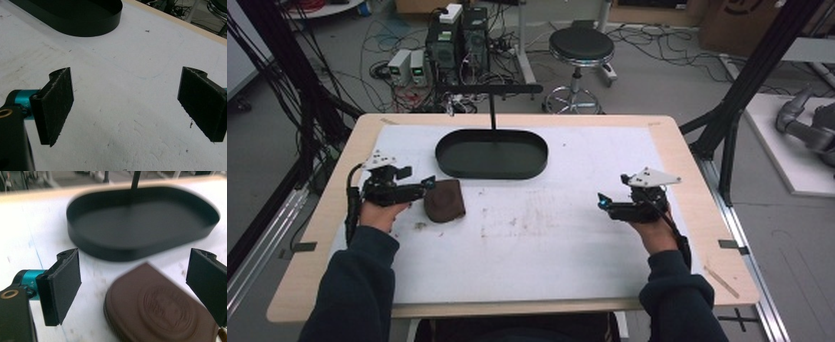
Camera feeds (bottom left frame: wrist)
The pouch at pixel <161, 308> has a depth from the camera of 0.147 metres.
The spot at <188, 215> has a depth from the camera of 0.331 metres.
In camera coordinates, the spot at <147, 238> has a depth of 0.259 metres.
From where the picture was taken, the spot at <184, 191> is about 0.345 metres away.
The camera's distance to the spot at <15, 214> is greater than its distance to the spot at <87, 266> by 0.054 metres.
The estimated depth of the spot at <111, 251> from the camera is 0.197 metres.
